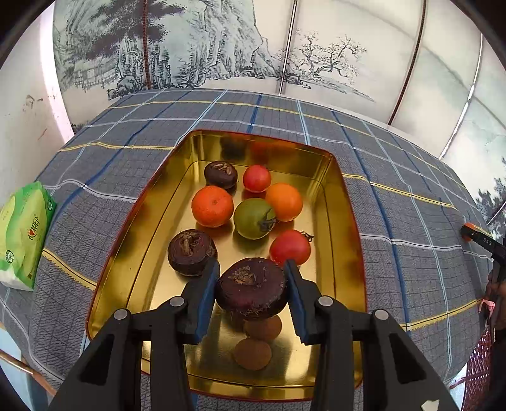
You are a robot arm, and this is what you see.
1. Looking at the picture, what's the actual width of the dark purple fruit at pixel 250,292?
~3.5 cm
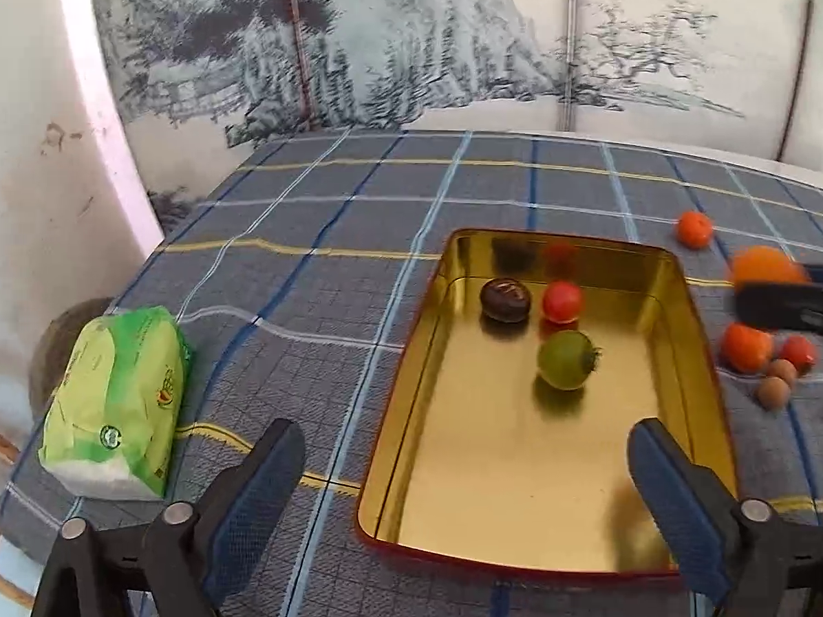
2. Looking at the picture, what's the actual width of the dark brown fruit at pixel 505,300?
~3.7 cm
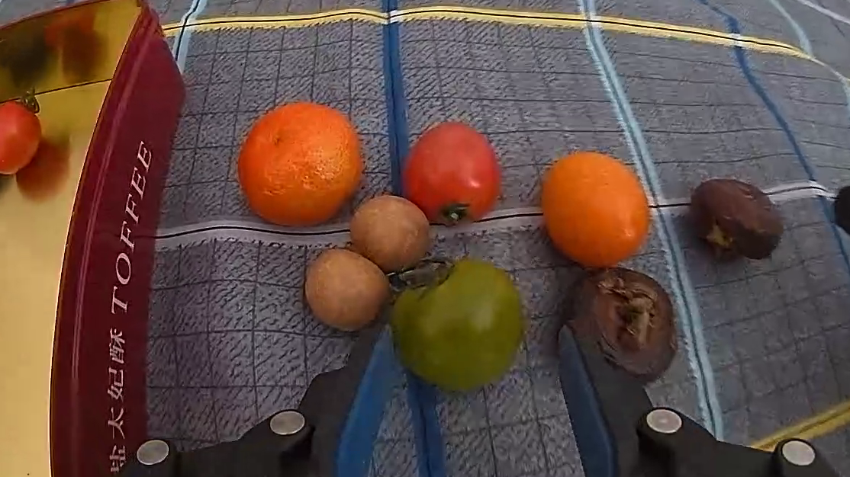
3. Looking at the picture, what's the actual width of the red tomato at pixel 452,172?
~3.1 cm
